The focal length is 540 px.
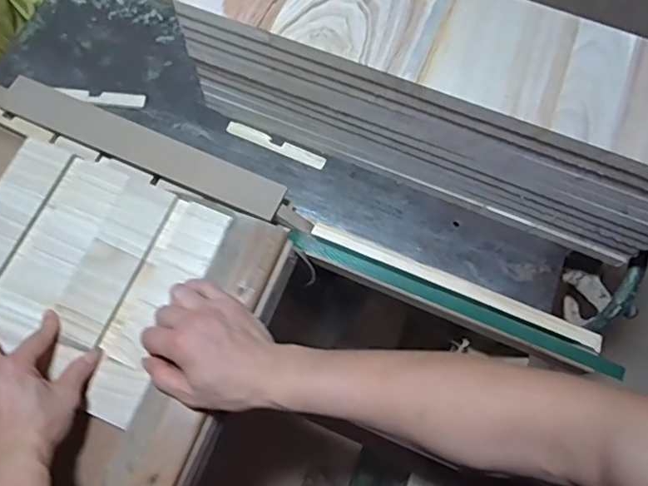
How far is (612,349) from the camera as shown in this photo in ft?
6.019

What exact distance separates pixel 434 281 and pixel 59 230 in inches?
17.05

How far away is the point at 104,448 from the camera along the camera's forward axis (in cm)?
54.5

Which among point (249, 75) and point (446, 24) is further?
point (249, 75)

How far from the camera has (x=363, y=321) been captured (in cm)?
111.6

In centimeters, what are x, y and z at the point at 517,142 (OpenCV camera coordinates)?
(19.1, -9.9, 54.5)

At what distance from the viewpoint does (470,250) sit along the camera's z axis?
0.688 metres

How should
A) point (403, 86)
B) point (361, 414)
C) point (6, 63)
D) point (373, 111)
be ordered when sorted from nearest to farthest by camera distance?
point (361, 414)
point (403, 86)
point (373, 111)
point (6, 63)

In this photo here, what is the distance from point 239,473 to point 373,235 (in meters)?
1.006

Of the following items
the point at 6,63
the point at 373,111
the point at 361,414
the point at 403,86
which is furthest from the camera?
the point at 6,63

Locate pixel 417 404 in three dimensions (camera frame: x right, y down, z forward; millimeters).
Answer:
(74, 128, 430)

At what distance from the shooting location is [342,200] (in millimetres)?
691

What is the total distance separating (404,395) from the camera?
43.4 centimetres

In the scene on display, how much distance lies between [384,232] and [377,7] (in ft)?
0.865

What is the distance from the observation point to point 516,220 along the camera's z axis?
0.686 metres

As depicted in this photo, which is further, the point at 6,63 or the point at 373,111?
the point at 6,63

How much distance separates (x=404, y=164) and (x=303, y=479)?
1.004m

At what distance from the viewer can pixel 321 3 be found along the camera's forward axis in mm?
537

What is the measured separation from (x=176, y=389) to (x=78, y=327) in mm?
159

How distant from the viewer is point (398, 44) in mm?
529

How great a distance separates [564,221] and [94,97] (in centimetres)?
62.2

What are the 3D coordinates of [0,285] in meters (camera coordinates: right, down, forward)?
(-0.361, 0.047, 0.576)

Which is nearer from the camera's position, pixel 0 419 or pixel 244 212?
pixel 0 419
